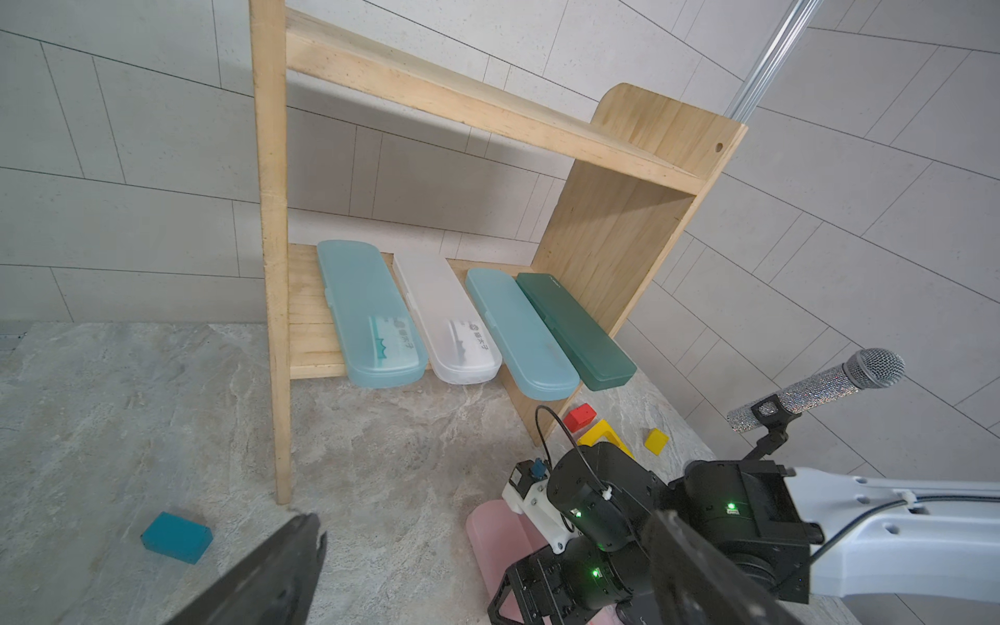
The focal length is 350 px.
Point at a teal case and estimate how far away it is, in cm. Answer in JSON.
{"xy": [383, 350], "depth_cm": 31.2}
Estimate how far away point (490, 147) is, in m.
0.576
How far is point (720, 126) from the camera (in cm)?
33.0
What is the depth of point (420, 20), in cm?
44.0
